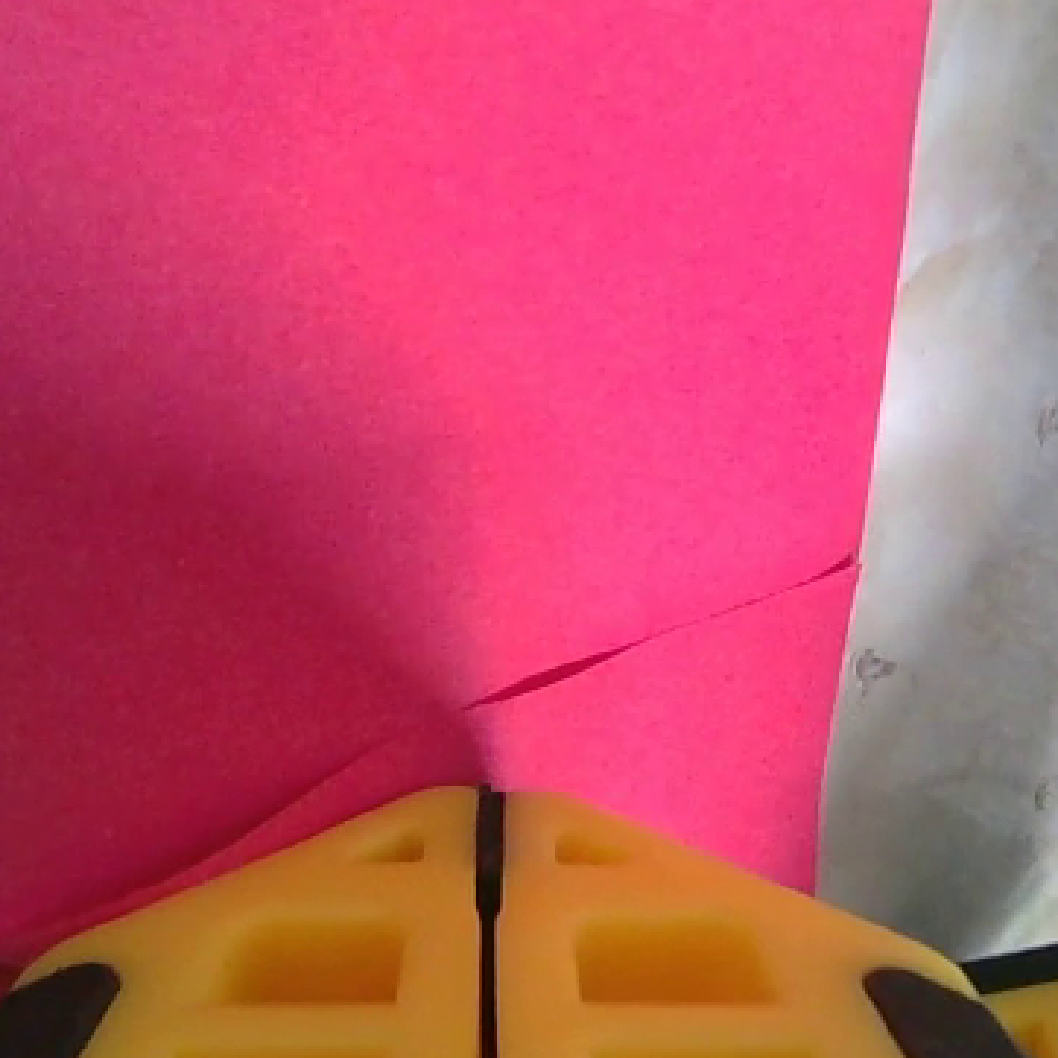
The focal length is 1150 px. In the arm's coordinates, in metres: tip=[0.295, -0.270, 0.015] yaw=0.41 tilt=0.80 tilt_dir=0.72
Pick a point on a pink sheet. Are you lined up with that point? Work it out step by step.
Pink sheet: at (340, 147)
Going straight down, the gripper lands at: (470, 835)
Gap right in the image ≈ -0.013 m
Gap up in the image ≈ 0.056 m
Image right, in the arm's axes = (cos(yaw), sin(yaw)) = (cos(0.41), sin(0.41)) = (0.917, 0.399)
Image up, in the arm's axes = (-sin(yaw), cos(yaw)) = (-0.399, 0.917)
Move = gap right × image right + gap up × image up = -0.013 × (0.917, 0.399) + 0.056 × (-0.399, 0.917) = (-0.034, 0.046) m
Target = tip + move = (0.295, -0.270) + (-0.034, 0.046) = (0.261, -0.224) m
Distance to move = √((-0.034)² + 0.046²) = 0.057 m
Lined up (within 0.02 m)? 0.057 ≥ 0.02, so no
